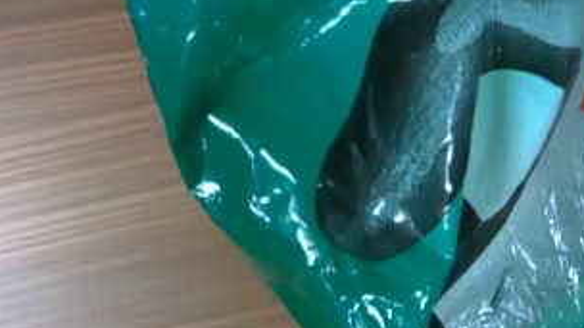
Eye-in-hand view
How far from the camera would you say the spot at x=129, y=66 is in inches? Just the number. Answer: 8.3
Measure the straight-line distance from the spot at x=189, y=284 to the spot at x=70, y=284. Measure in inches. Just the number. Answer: 1.5
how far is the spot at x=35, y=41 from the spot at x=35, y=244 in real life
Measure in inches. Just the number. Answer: 2.6
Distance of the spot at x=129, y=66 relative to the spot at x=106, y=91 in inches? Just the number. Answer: 0.4
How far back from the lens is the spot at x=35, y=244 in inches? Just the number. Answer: 8.5
